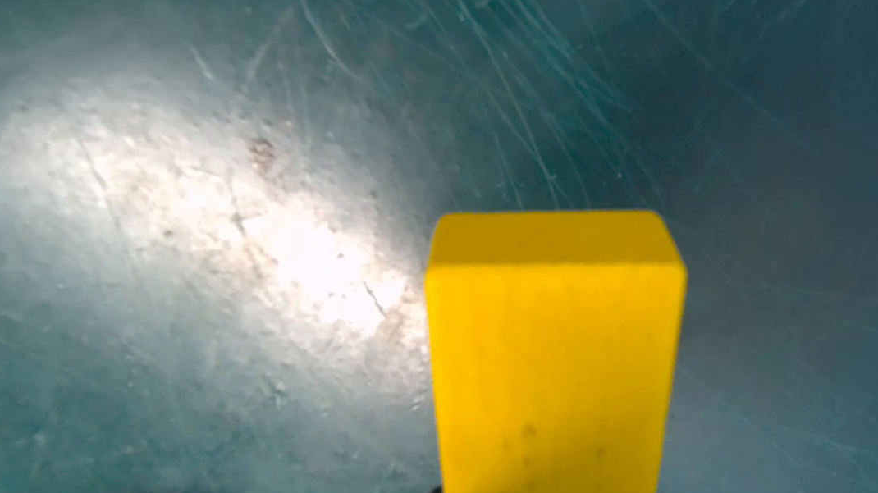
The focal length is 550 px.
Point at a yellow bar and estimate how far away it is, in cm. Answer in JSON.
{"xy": [556, 294], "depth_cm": 5.9}
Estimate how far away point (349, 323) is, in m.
0.12
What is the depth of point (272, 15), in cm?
9.5
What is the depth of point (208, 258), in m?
0.11
